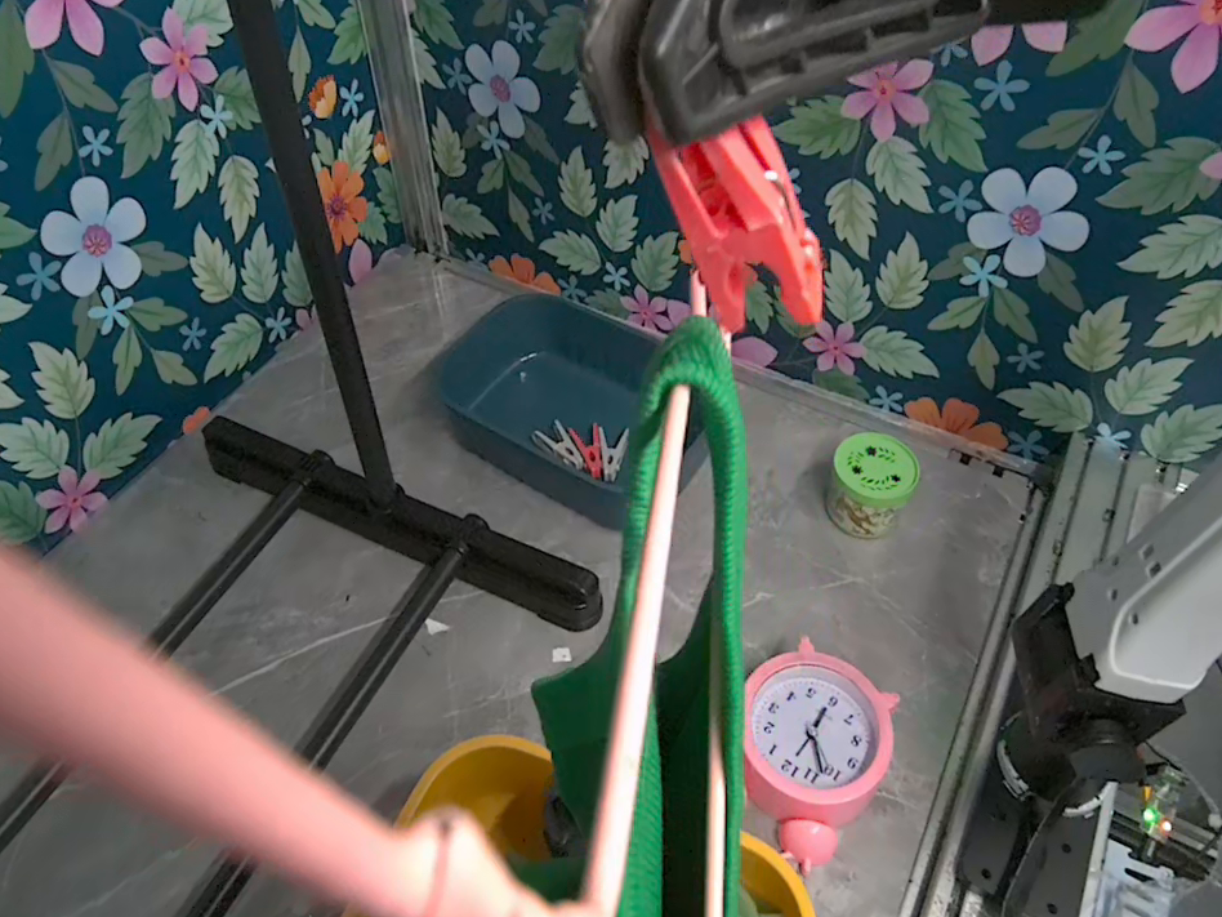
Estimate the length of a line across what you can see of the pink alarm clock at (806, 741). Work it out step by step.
True span ≈ 11.7 cm
Opposite edges: (761, 808), (857, 669)
Apparent span = sqrt((857 - 761)^2 + (808 - 669)^2) = 169 px
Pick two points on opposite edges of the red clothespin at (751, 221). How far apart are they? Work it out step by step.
True span ≈ 1.9 cm
Opposite edges: (687, 245), (798, 204)
Apparent span = sqrt((798 - 687)^2 + (245 - 204)^2) = 118 px
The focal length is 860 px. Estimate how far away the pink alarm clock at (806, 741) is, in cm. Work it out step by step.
Distance from the camera = focal length * true span / apparent span = 860 * 11.7 / 169 = 59.5 cm
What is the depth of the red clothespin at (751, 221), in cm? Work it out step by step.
Distance from the camera = focal length * true span / apparent span = 860 * 1.9 / 118 = 13.8 cm
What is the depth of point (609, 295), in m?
0.971
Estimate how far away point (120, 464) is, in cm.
78.8
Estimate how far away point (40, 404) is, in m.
0.699
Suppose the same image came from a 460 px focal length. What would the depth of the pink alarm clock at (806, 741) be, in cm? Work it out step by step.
Distance from the camera = focal length * true span / apparent span = 460 * 11.7 / 169 = 31.8 cm
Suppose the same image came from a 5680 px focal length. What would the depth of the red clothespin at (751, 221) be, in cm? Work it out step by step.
Distance from the camera = focal length * true span / apparent span = 5680 * 1.9 / 118 = 91.5 cm
